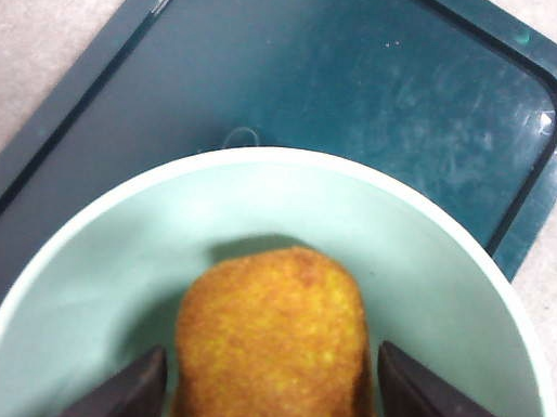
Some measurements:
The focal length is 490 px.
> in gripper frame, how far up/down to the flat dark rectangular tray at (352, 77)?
up: 64 mm
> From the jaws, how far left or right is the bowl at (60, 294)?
left: 50 mm
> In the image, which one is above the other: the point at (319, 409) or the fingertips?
the fingertips
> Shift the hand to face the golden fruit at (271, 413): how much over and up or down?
left: 2 mm, down: 7 mm
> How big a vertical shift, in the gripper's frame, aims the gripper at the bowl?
up: 19 mm
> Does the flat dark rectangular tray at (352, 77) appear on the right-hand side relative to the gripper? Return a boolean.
true
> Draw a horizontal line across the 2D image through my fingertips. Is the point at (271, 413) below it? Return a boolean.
true
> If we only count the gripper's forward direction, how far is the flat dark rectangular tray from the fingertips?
84 mm
